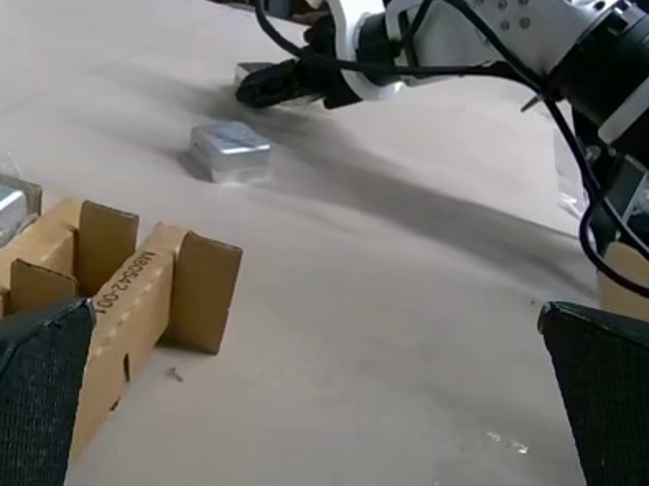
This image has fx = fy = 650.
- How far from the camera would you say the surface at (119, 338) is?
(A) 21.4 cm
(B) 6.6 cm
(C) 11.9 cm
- A
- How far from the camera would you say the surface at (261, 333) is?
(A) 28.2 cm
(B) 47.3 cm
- A
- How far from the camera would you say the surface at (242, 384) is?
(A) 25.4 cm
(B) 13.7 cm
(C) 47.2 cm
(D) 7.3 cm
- A
